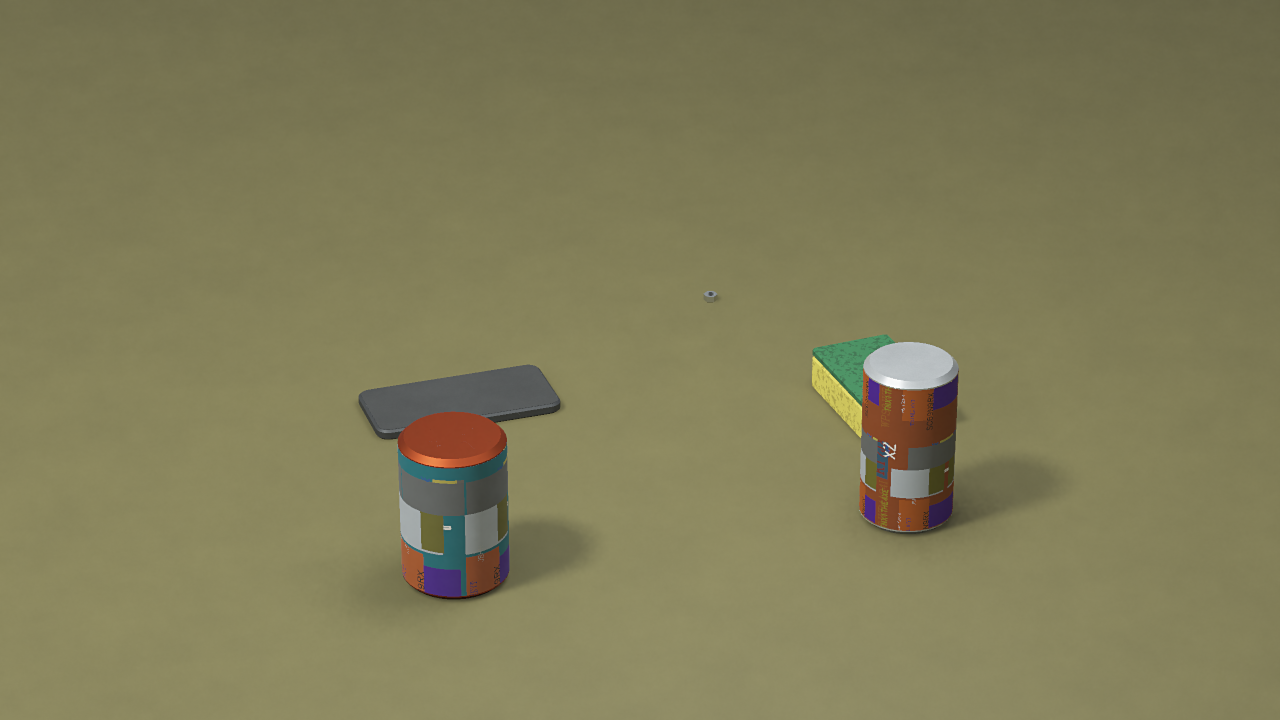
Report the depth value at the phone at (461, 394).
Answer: Approximately 9.3 feet.
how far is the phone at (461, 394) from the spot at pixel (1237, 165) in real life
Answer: That's roughly 2.5 feet.
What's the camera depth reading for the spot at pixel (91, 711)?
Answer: Looks like 8.1 feet.
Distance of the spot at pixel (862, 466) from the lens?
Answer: Around 8.7 feet.
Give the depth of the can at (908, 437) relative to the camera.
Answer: 8.6 feet from the camera.
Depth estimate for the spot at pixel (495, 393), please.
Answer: Maybe 9.3 feet.
